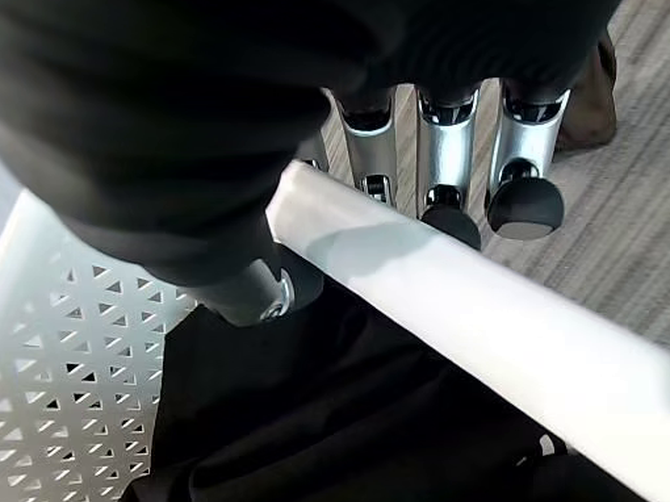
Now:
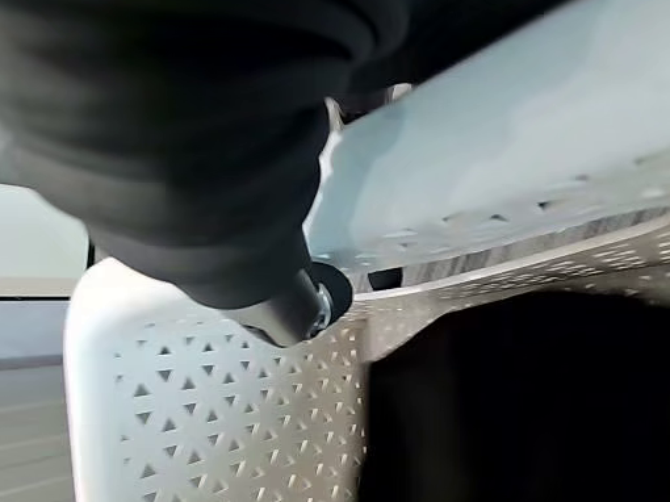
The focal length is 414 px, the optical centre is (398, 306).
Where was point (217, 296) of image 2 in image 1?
on the gripper
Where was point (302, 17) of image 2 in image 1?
on the gripper
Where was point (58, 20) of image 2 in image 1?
on the gripper
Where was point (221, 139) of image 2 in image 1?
on the gripper
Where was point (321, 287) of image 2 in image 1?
on the gripper
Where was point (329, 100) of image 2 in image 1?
on the gripper
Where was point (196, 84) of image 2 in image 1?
on the gripper
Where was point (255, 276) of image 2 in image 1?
on the gripper
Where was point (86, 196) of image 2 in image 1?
on the gripper
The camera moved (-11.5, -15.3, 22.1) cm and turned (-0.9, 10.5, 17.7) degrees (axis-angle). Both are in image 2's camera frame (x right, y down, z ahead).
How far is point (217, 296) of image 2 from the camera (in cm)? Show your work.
Same point in image 1: it moves with the camera, so can't triangulate
Estimated depth ≈ 7.7 cm
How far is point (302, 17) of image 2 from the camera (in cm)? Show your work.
Same point in image 1: it moves with the camera, so can't triangulate
Estimated depth ≈ 4.4 cm
